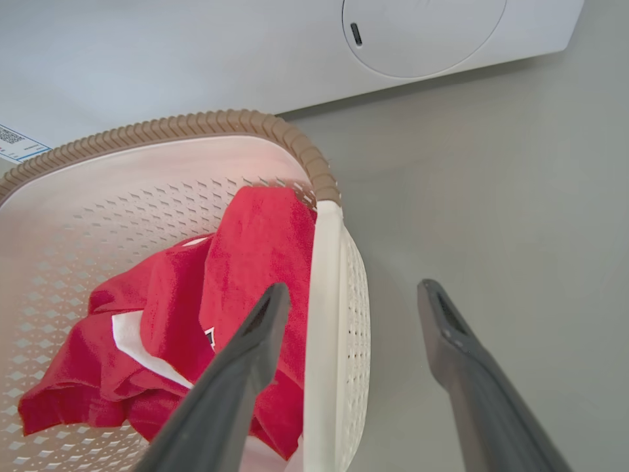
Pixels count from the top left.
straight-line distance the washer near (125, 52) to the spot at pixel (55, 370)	26cm
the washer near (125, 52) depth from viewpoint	27cm
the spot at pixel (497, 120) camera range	30cm
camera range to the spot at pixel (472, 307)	25cm
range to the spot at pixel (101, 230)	30cm
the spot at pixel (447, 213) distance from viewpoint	29cm
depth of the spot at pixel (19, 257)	28cm
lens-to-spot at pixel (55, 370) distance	26cm
